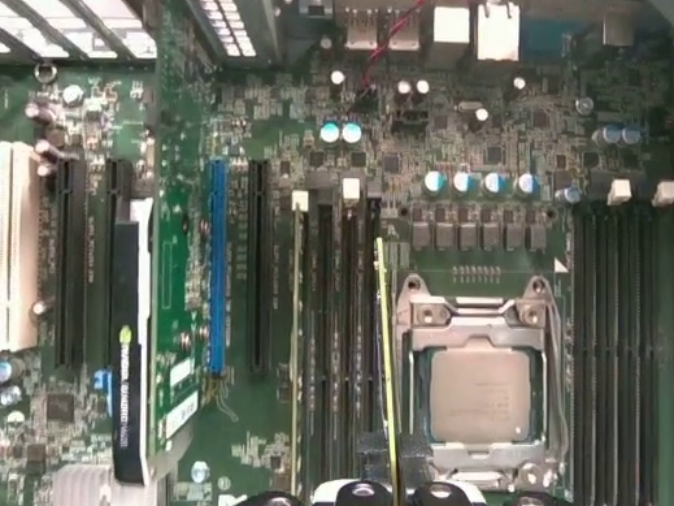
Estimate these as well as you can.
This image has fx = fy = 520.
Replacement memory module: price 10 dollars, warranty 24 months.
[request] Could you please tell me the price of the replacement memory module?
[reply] The replacement memory module costs 10 dollars.
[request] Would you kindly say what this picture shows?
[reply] It shows a top-down view of a green computer motherboard with a processor, memory slots and an expansion card.
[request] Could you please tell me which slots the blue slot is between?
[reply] The blue slot is between a green card with a black and white edge on its left and a black slot on its right.
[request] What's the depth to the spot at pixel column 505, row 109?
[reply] Around 22.9 centimetres.
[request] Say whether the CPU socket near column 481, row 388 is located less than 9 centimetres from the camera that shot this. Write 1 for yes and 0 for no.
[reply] 0
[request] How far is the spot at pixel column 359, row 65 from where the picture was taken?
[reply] Around 22.7 centimetres.
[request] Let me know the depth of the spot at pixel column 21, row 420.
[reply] Around 22.7 centimetres.
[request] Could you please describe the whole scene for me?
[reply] A green computer motherboard is seen from above, with a silver square processor held in a metal frame toward the right and long dark slots on both sides of it. On the left are expansion slots, including a blue one and a cream one, and a green card is plugged in among them. Parts of a black and white gripper are visible at the bottom edge, near a thin board standing in the slots.
